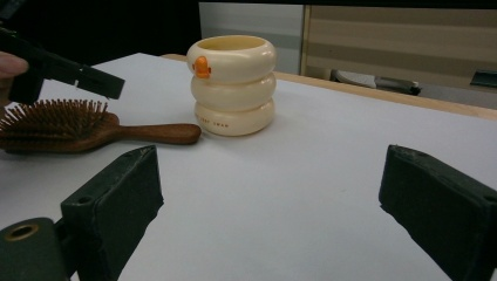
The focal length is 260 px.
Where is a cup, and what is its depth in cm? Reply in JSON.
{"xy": [230, 60], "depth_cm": 25.5}
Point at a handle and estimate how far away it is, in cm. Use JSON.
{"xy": [182, 132], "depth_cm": 28.5}
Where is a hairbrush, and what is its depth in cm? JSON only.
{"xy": [65, 125], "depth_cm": 27.9}
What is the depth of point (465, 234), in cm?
6.4
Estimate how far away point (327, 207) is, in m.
0.209
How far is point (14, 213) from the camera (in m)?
0.212
